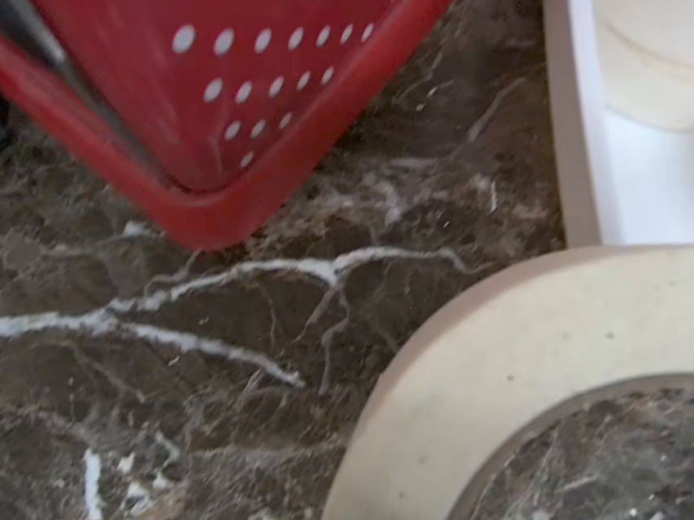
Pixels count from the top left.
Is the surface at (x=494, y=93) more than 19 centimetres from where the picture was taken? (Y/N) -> Y.
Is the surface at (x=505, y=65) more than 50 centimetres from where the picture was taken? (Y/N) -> N.
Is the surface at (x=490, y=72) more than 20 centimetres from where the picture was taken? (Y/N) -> Y.
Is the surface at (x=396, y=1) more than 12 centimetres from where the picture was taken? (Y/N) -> Y.
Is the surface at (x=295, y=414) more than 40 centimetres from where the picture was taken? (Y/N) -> N.
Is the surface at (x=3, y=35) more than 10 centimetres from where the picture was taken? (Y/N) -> Y.
